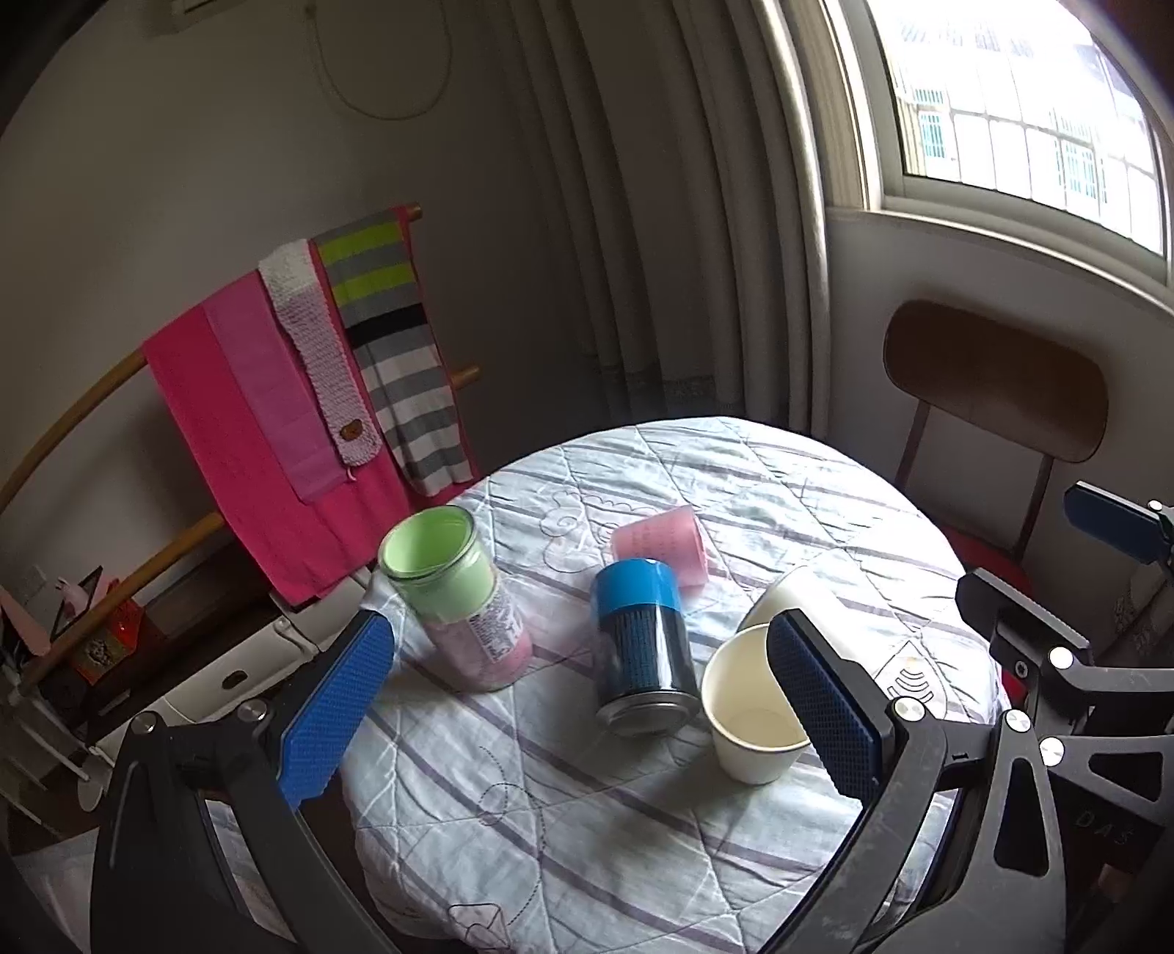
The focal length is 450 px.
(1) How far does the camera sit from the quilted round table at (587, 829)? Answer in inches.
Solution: 8.2 in
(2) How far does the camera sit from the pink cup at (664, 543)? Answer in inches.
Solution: 12.7 in
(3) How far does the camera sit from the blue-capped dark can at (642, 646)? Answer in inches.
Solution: 9.8 in
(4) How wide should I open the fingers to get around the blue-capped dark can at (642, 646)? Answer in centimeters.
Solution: 5.5 cm
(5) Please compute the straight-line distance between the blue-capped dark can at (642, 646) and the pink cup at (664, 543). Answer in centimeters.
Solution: 9.3 cm
